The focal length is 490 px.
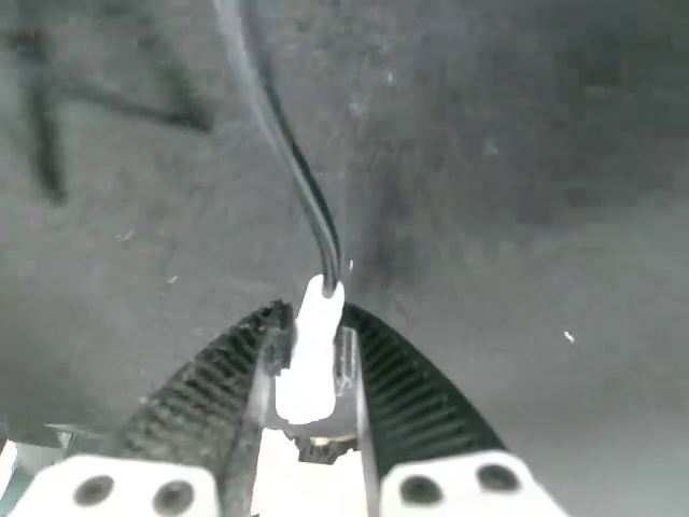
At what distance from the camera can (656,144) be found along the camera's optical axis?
108 mm

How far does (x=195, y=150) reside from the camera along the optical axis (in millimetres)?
118

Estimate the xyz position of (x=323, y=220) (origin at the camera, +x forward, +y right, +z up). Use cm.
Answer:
(12.7, -0.4, 0.8)

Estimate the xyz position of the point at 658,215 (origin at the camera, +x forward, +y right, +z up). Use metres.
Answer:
(0.123, 0.080, 0.009)

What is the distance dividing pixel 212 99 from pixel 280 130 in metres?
0.02

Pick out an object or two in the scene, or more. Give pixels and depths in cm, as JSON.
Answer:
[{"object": "small white two-prong plug", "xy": [309, 361], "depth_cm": 12.5}]

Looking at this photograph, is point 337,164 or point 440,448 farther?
point 337,164

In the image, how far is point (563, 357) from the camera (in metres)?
0.17

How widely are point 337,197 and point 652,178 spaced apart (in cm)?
7.4

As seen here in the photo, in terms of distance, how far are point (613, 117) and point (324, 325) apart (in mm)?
81

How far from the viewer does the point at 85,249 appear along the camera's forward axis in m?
0.15

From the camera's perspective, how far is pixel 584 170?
0.374 ft

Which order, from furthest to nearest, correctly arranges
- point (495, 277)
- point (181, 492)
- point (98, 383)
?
point (98, 383), point (495, 277), point (181, 492)

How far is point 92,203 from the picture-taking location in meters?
0.13

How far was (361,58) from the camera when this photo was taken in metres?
0.10

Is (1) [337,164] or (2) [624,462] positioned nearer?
(1) [337,164]

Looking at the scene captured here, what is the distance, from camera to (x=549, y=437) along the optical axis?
0.22 metres
